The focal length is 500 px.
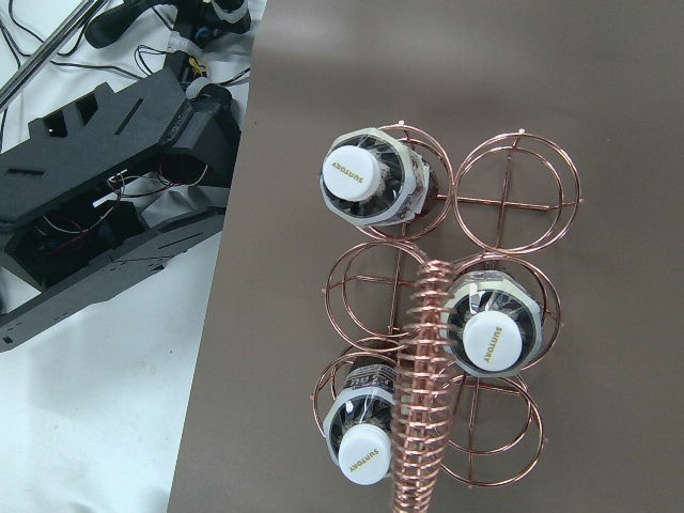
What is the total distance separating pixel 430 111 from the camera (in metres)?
0.475

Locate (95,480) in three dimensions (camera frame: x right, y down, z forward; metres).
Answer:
(-0.341, 0.306, 0.685)

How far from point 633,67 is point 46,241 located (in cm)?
61.5

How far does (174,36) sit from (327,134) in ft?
0.832

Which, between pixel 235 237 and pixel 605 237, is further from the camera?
pixel 235 237

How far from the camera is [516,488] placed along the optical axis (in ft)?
1.541

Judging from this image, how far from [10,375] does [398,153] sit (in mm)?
690

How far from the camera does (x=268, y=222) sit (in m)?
0.513

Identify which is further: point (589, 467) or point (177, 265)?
point (177, 265)

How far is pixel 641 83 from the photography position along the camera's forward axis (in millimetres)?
434

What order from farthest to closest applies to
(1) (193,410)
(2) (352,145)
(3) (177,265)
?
(3) (177,265), (1) (193,410), (2) (352,145)

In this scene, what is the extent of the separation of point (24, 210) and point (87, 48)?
0.303 m

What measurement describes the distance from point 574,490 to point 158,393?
0.501 meters

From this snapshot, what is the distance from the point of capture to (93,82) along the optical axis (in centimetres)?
66.3

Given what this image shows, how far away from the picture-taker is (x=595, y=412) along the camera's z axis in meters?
0.453

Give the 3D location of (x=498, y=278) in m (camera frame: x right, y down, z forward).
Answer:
(0.098, 0.012, 0.311)

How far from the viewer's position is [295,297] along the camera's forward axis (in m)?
0.511

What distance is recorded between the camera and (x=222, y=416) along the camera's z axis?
1.744ft

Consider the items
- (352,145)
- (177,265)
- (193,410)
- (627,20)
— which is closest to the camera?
(352,145)

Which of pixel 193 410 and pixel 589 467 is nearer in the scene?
pixel 589 467

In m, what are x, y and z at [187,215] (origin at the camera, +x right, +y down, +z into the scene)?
(-0.155, -0.044, 0.499)

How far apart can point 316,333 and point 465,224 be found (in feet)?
0.601

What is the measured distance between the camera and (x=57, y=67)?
67.4 centimetres
